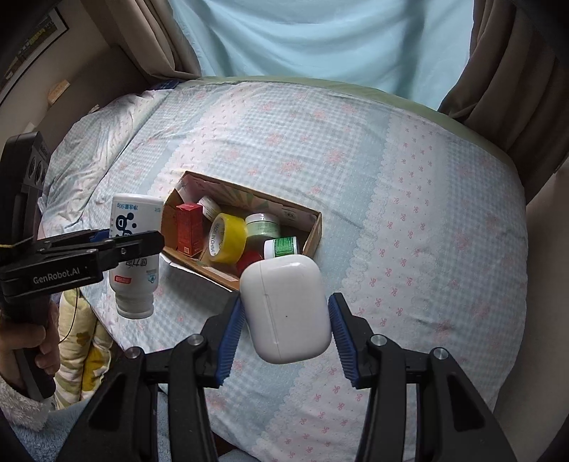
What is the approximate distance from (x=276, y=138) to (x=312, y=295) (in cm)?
52.6

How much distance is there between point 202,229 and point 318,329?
0.439 meters

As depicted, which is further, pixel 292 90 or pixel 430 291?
pixel 292 90

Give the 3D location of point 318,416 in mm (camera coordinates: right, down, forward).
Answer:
(62, 323, 310)

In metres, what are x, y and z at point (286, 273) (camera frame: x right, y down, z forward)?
(0.001, 0.014, 0.104)

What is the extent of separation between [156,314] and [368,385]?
0.509 m

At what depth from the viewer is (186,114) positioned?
0.669 meters

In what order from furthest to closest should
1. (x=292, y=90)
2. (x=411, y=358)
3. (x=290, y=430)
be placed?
(x=292, y=90)
(x=290, y=430)
(x=411, y=358)

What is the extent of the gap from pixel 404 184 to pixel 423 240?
0.448 feet

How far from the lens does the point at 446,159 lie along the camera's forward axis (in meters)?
0.423

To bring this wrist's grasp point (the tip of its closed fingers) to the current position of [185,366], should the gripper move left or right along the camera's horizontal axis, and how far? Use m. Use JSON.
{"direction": "left", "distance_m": 0.036}

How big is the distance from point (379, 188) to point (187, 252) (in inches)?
17.12

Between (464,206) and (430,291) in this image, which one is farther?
(464,206)

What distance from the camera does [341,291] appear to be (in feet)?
1.289

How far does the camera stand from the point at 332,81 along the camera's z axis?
594mm

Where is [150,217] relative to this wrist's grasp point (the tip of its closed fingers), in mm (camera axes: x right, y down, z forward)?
(-112, -58, 27)

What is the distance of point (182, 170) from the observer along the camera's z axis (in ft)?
1.846

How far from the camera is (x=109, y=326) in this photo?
0.437 meters

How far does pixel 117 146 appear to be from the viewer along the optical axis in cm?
66.2

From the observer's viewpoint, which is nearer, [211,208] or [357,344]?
[357,344]

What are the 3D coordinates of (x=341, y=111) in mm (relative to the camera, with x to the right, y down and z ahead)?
(163, -379, 526)

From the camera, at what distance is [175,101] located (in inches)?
28.63

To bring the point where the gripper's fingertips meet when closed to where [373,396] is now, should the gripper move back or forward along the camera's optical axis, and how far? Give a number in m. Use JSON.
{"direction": "back", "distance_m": 0.079}

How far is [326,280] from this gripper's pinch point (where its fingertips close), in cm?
28.8

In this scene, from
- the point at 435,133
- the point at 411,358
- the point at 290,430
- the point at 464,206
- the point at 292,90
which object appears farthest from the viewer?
the point at 292,90

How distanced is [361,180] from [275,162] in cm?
20.8

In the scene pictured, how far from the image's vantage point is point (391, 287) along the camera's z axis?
373 mm
